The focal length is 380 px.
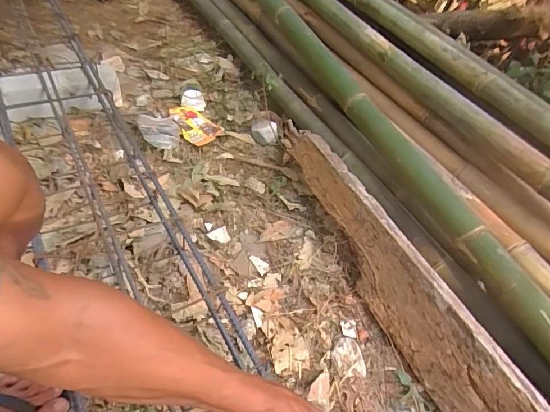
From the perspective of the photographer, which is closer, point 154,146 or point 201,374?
point 201,374

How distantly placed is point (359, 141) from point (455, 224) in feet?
1.04

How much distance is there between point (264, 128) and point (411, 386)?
74.2 centimetres

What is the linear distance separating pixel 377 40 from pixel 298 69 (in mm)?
232

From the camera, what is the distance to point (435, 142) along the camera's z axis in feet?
3.14

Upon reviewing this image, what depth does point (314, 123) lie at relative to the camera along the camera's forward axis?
1.07 metres

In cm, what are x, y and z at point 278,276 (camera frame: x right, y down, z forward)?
(0.9, 15.7, 83.9)

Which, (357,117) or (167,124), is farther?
(167,124)

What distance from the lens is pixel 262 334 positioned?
29.82 inches

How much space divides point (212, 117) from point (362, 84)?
1.481 feet

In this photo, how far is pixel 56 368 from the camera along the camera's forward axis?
29.7 cm

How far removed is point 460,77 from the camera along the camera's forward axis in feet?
3.00

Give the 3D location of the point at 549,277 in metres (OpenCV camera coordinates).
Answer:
(0.531, 0.137, 0.736)

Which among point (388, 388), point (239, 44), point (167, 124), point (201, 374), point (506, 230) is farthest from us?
point (239, 44)

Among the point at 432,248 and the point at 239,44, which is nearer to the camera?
the point at 432,248

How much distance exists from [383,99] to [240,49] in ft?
1.65

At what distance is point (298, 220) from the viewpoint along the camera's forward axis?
3.106 feet

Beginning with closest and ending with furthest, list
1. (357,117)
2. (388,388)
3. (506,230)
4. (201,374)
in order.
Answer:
(201,374) < (388,388) < (506,230) < (357,117)

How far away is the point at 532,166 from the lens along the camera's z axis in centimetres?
76.6

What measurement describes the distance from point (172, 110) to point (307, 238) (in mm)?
567

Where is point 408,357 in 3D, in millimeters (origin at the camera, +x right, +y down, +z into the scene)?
(256, 291, 726)

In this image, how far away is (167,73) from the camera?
1266 millimetres

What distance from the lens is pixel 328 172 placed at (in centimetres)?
89.3
